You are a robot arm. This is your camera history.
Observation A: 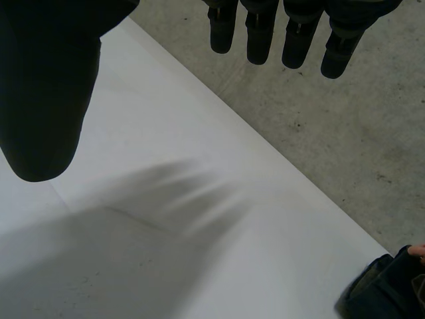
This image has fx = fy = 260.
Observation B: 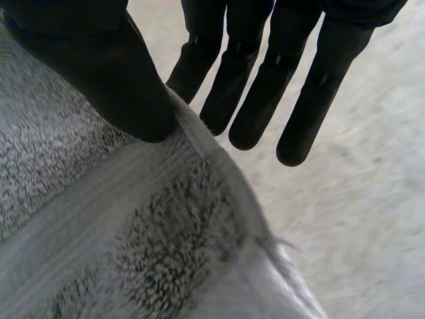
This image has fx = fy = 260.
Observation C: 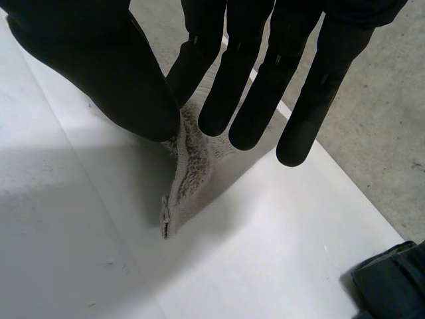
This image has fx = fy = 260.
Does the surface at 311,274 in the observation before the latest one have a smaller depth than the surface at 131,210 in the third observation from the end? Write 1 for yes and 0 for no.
0

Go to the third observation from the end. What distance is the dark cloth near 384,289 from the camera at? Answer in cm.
~23.1cm.

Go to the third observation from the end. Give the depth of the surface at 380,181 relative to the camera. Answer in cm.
~55.0cm.

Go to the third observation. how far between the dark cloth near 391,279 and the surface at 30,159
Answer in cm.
~24.5cm.

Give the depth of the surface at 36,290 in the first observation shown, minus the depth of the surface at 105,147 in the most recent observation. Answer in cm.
-2.7cm.

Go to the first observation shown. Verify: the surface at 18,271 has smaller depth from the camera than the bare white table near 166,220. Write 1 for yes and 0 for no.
1

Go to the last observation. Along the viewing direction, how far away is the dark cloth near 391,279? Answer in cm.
~19.3cm.

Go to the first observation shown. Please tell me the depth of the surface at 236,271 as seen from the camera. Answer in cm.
~20.1cm.

